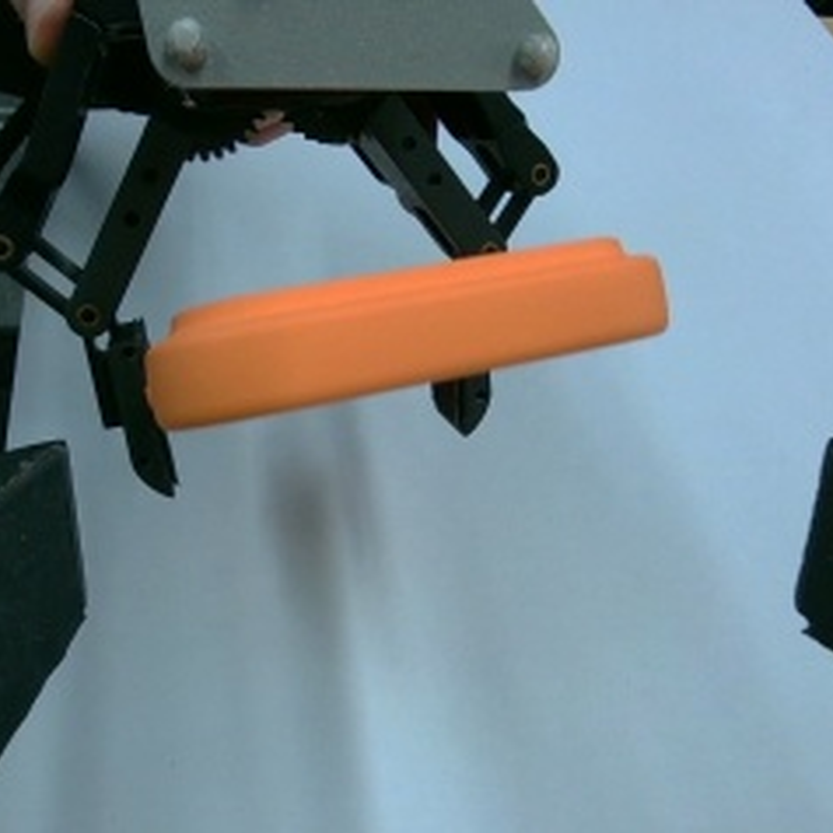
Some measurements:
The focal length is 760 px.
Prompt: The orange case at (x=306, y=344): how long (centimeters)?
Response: 7.2cm

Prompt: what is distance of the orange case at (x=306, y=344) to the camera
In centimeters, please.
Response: 9.5cm

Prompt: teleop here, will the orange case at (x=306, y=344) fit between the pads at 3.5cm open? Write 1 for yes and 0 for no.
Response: 1

